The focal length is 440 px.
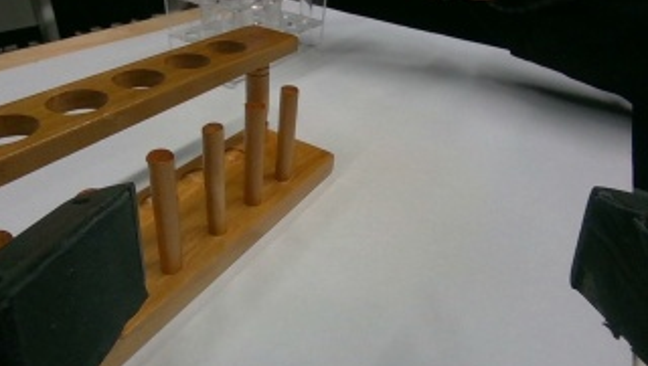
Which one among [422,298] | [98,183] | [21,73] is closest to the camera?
[422,298]

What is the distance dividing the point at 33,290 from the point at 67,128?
0.374 ft

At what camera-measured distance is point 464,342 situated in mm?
197

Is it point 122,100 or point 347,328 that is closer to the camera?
point 122,100

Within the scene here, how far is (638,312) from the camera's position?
0.239ft

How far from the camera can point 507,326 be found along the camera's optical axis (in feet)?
0.68

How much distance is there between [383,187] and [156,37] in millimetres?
355

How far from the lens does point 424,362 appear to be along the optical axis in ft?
0.61

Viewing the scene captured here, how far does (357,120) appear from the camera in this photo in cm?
36.9

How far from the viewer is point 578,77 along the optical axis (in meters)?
0.42

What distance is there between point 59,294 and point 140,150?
25.9 cm

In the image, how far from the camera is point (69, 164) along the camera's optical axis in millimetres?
279

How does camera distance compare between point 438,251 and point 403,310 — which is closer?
point 403,310

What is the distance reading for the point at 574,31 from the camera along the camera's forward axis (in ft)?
1.30

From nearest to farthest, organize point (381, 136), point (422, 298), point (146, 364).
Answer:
point (146, 364), point (422, 298), point (381, 136)

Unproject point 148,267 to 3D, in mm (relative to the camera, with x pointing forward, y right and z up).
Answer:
(195, -78, -38)

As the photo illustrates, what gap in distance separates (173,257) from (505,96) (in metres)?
0.37

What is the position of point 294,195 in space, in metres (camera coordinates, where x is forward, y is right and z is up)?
(0.260, -0.017, -0.007)

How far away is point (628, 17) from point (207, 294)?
1.302ft

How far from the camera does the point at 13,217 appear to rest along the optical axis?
23.5 cm

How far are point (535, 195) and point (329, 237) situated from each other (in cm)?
15.3

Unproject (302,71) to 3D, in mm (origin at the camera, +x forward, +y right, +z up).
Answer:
(449, -22, 114)
